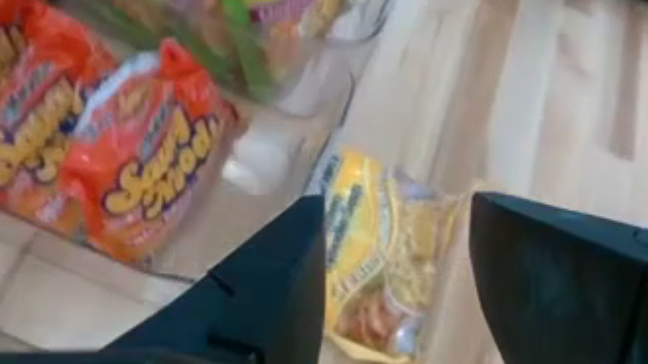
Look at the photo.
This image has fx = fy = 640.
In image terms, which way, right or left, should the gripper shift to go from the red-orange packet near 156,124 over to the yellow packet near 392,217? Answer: right
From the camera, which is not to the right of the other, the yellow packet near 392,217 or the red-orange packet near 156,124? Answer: the red-orange packet
